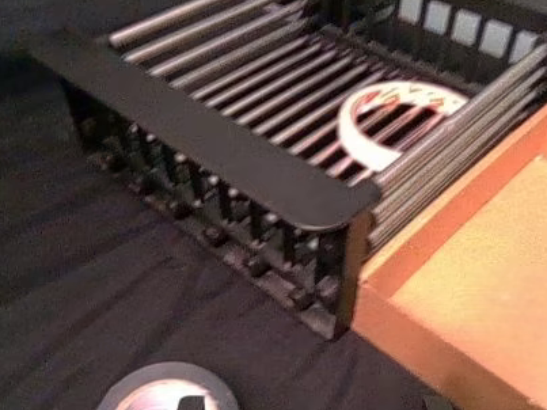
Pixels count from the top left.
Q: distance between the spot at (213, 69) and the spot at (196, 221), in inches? 5.4 in.
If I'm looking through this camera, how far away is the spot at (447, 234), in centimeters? 29.3 cm.
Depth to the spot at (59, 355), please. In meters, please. 0.252 m.
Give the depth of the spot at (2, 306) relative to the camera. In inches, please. 10.8 in.
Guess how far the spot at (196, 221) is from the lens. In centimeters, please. 31.2 cm.
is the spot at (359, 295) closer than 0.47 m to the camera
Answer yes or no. Yes.
